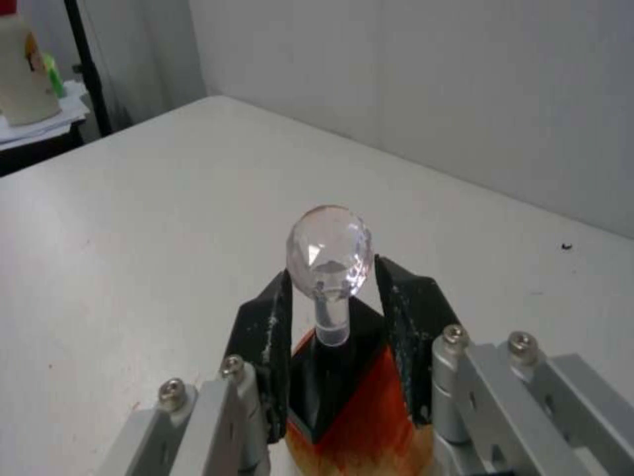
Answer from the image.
Prompt: How far back is the point at x=442, y=53 relative to the point at x=481, y=309, as seen by the camera? Round it.
Response: 3 in.

Prompt: Estimate the distance between the camera and the point at x=559, y=119. Round it.
Response: 9 in.

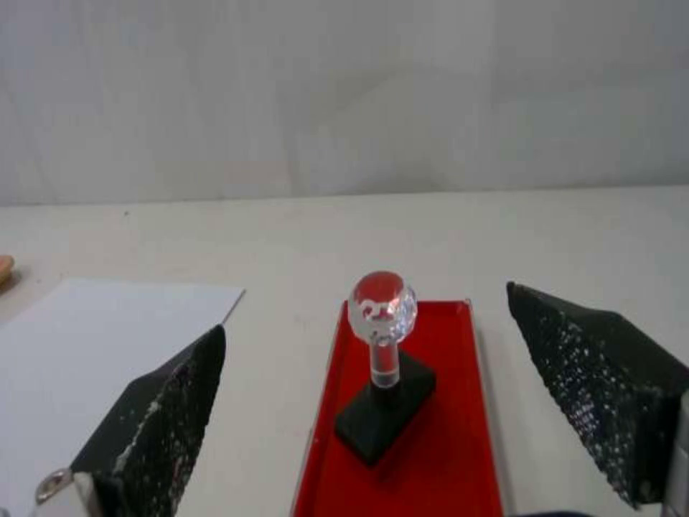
Prompt: How far back is the point at x=271, y=140 relative to the point at x=446, y=304, as seen by the camera? Round it.
Response: 8 in.

Prompt: Estimate the distance between the camera and the point at x=41, y=52. Round it.
Response: 18 in.

